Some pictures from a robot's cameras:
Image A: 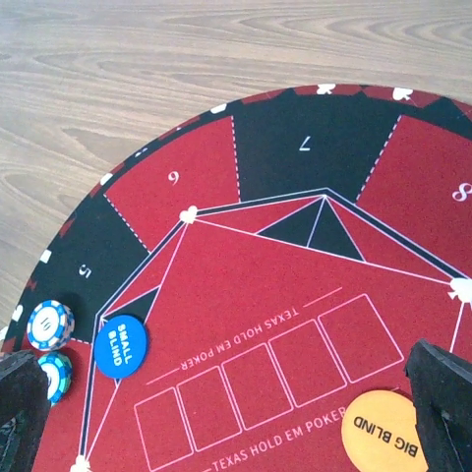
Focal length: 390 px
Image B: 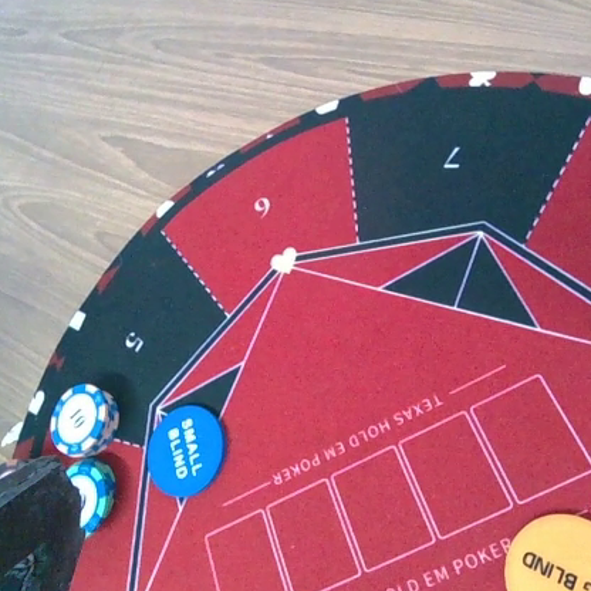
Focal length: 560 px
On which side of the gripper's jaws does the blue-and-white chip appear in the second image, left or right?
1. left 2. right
1.
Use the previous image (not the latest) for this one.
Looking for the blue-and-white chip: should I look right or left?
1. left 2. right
1.
